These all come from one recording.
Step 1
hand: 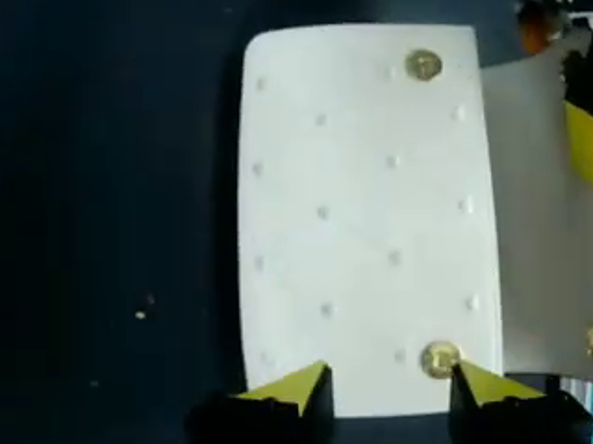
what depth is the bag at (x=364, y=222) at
18.3 cm
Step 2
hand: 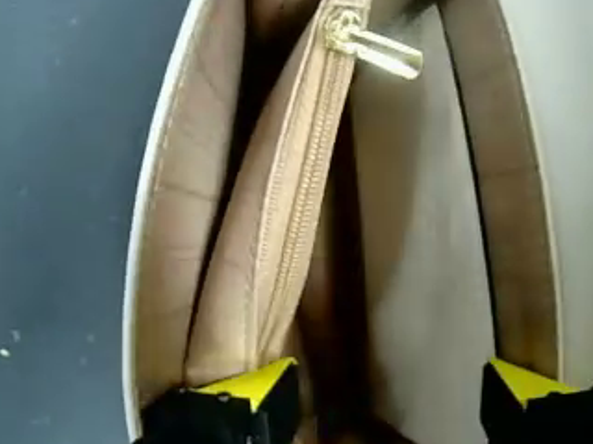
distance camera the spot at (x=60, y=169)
14.7 cm
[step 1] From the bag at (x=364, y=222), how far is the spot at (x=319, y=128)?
5.2 cm
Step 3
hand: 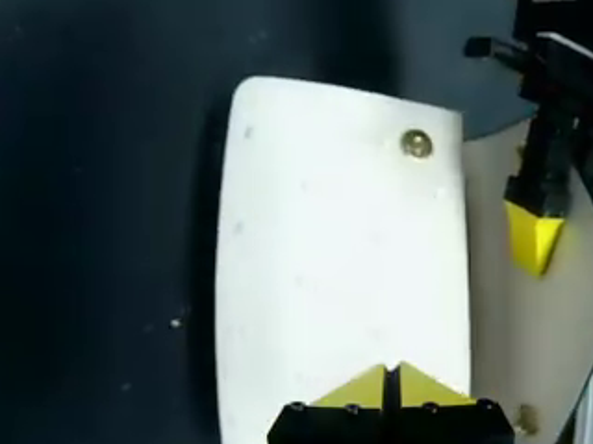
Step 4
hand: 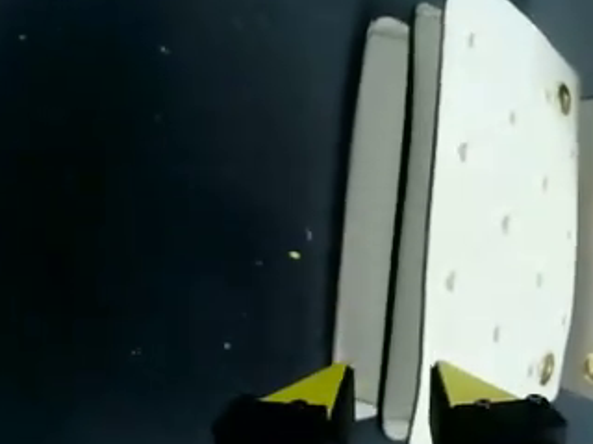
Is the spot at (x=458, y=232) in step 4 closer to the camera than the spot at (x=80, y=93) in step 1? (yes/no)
yes
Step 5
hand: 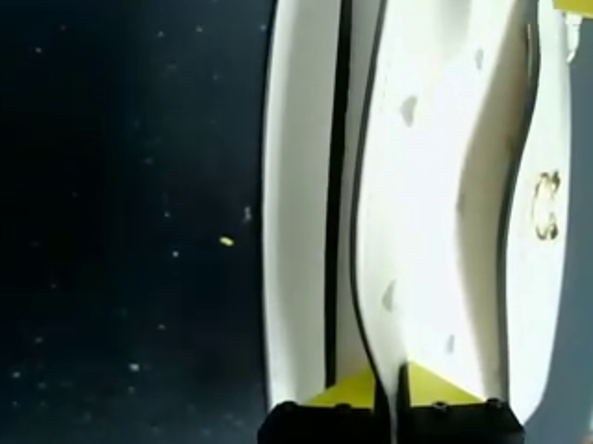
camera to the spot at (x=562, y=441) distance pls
33.3 cm
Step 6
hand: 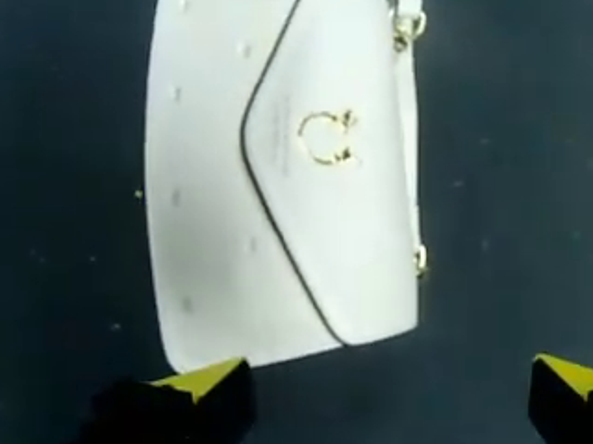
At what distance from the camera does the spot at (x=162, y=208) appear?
16.1 cm
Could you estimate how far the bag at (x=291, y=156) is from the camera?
17.1 cm
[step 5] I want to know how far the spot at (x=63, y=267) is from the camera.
9.0 cm
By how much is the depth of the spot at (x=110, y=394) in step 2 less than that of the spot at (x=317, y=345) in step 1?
3.2 cm
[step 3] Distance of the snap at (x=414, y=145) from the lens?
20.4 cm
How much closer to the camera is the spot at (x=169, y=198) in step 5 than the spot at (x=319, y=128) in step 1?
8.7 cm
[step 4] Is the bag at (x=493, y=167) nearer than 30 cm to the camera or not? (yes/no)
yes
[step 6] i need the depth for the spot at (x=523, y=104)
27.1 cm
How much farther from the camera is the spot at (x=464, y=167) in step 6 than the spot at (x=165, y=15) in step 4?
12.5 cm
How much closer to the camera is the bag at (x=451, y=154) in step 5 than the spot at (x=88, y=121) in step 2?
5.1 cm
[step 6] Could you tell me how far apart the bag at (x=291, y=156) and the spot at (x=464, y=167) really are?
14.6 cm
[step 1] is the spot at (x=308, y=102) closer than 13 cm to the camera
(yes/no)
no
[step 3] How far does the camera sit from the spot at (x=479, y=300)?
20.8 cm
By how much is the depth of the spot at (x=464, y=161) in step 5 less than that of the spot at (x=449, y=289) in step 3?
8.8 cm
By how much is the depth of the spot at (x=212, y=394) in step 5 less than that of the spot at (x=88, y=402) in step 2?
2.9 cm
